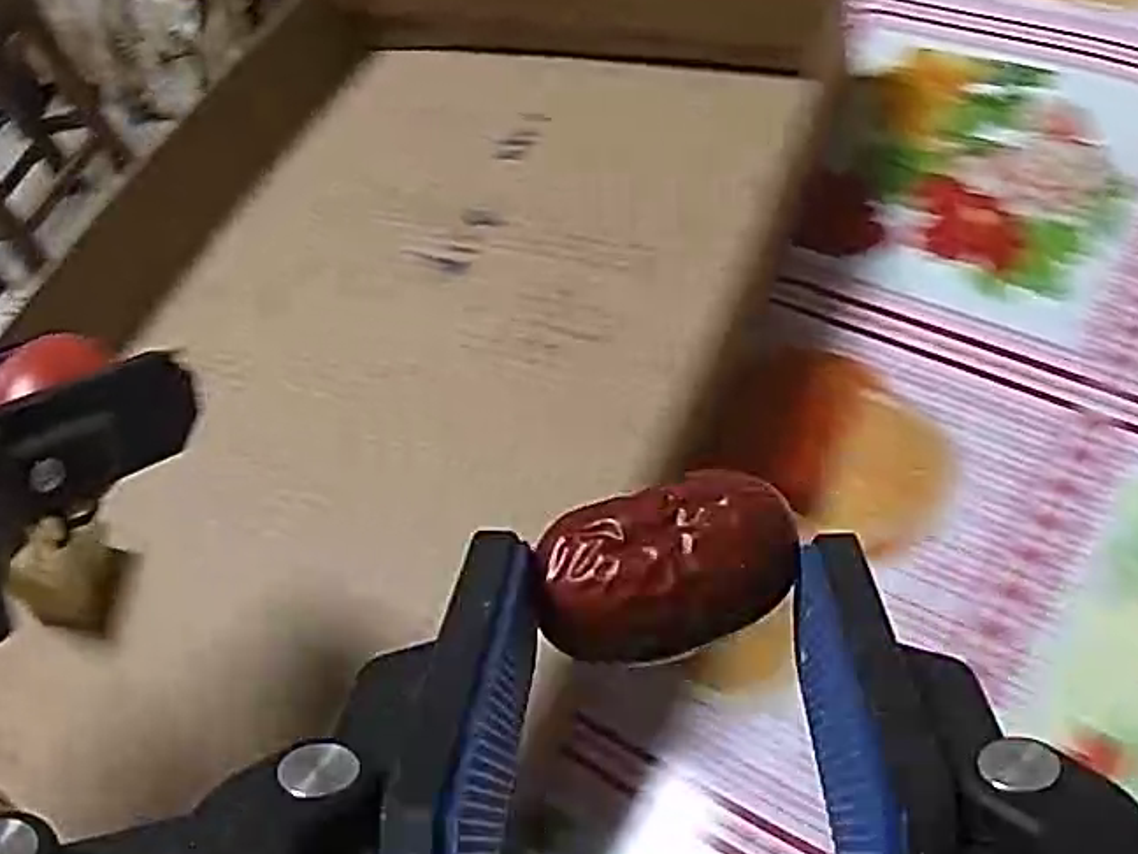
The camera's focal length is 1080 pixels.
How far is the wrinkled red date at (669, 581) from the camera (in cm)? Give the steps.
Real size ≈ 2.0 cm
Edge pixels: (642, 489), (692, 655)
Size in pixels = √((692 - 642)² + (655 - 489)²) = 173 px
Depth = focal length × real size / size in pixels = 1080 × 2.0 / 173 = 12.5 cm
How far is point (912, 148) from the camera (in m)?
0.30
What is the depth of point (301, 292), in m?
0.31
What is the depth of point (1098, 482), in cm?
21.6
